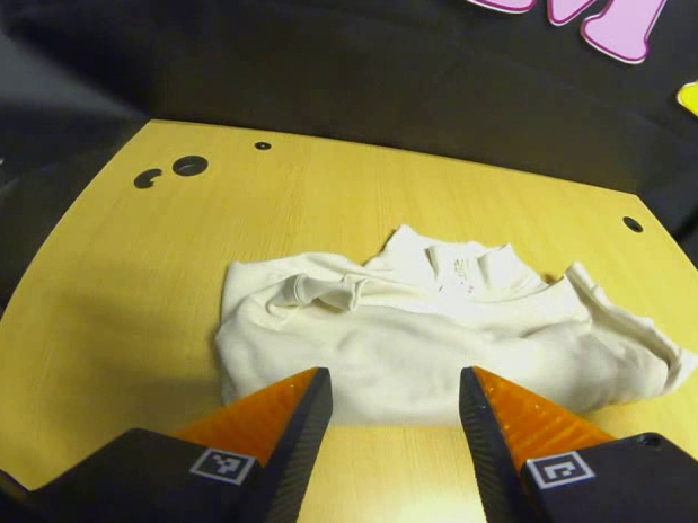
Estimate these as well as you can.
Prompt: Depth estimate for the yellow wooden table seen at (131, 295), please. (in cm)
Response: Around 33.6 centimeters.

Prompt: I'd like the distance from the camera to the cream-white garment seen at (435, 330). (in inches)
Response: Around 13.3 inches.

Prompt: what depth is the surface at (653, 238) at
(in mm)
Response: Around 566 millimeters.

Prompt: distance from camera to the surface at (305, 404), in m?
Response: It's 0.121 meters away.

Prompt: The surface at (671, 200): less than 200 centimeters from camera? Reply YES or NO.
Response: YES

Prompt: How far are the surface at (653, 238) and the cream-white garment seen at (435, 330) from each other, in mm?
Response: ~613 millimeters

